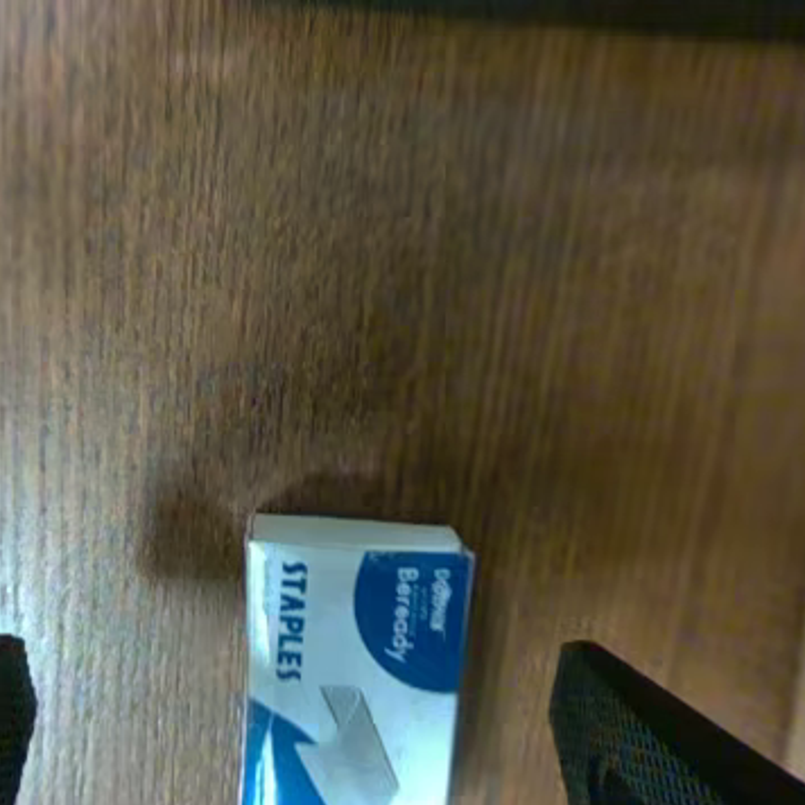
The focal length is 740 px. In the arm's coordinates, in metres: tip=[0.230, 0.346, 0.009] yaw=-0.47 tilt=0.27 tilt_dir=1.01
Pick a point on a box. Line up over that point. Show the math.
Box: at (358, 584)
Spot straight below the gripper: (291, 650)
Error right in the picture ≈ 0.009 m
Error up in the picture ≈ 0.009 m
Picture right, in the arm's axes = (cos(yaw), sin(yaw)) = (cos(-0.47), sin(-0.47)) = (0.892, -0.453)
Picture up, in the arm's axes = (-sin(yaw), cos(yaw)) = (0.453, 0.892)
Move = error right * picture right + error up * picture up = 0.009 * (0.892, -0.453) + 0.009 * (0.453, 0.892) = (0.012, 0.004) m
Target = tip + move = (0.230, 0.346) + (0.012, 0.004) = (0.242, 0.350) m
Length of the move = sqrt(0.012^2 + 0.004^2) = 0.013 m
Already lined up (within 0.02 m)? 0.013 < 0.02, so yes
